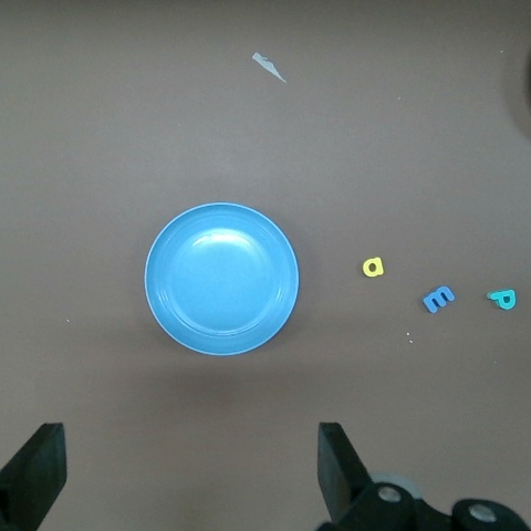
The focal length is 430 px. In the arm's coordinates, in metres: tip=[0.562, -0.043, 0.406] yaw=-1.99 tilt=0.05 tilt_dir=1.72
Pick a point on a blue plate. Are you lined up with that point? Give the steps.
Blue plate: at (220, 266)
Going straight down, the gripper lands at: (226, 281)
Offset right in the picture ≈ -0.007 m
Offset up in the picture ≈ 0.021 m
Picture right, in the arm's axes = (cos(yaw), sin(yaw)) = (cos(-1.99), sin(-1.99)) = (-0.407, -0.913)
Picture up, in the arm's axes = (-sin(yaw), cos(yaw)) = (0.913, -0.407)
Move = offset right × picture right + offset up × picture up = -0.007 × (-0.407, -0.913) + 0.021 × (0.913, -0.407) = (0.022, -0.002) m
Goal = tip + move = (0.562, -0.043) + (0.022, -0.002) = (0.584, -0.045) m
Distance to move = √(0.022² + (-0.002)²) = 0.022 m
Lined up (within 0.02 m)? 0.022 ≥ 0.02, so no
